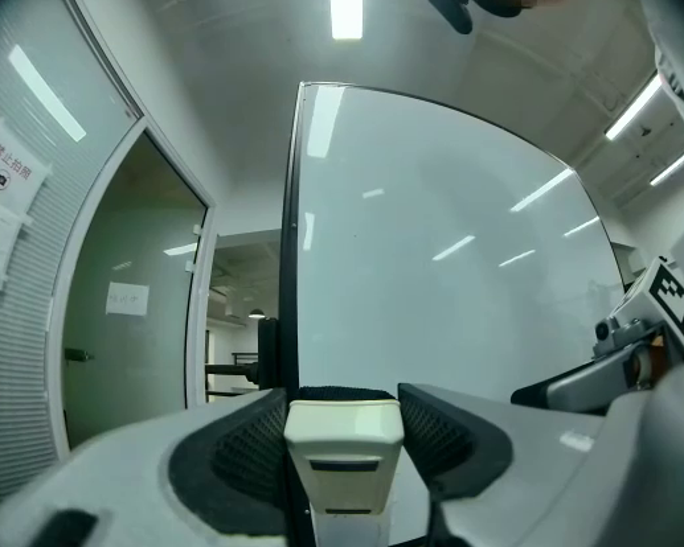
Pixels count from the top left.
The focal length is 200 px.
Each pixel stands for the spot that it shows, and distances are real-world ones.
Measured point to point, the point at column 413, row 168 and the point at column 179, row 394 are one hundred seventy-five centimetres apart.
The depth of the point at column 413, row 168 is thirty-one centimetres.
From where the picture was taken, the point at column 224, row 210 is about one hundred sixty-nine centimetres away.
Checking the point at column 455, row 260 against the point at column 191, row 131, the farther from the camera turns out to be the point at column 191, row 131.
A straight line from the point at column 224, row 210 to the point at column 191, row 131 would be seventy-five centimetres long.
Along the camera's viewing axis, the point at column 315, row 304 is twenty-one centimetres out.
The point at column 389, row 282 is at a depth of twenty-three centimetres.
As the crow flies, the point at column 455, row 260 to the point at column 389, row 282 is eleven centimetres.
